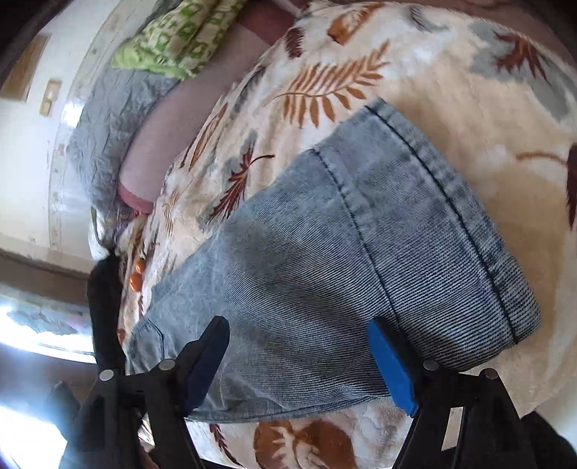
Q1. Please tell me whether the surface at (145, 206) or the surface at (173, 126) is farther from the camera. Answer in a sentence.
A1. The surface at (145, 206) is deeper.

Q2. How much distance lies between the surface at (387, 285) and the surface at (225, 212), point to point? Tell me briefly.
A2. Looks like 21.9 centimetres.

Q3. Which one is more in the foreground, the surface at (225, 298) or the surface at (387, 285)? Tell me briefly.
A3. Going with the surface at (387, 285).

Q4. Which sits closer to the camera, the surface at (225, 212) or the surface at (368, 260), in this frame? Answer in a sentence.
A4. That would be the surface at (368, 260).

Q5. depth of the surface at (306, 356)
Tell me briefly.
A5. Approximately 11.8 centimetres.

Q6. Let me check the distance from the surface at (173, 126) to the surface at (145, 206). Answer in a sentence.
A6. They're about 31.6 centimetres apart.

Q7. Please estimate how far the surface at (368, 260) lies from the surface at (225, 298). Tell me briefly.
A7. About 12.9 centimetres, straight-line.

